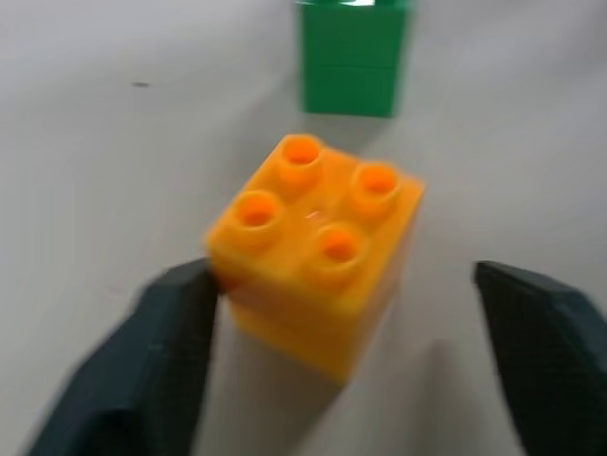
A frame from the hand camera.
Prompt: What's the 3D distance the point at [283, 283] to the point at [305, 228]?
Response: 0.5 inches

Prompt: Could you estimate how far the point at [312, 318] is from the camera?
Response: 3.4 inches

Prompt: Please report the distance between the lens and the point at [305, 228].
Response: 3.5 inches

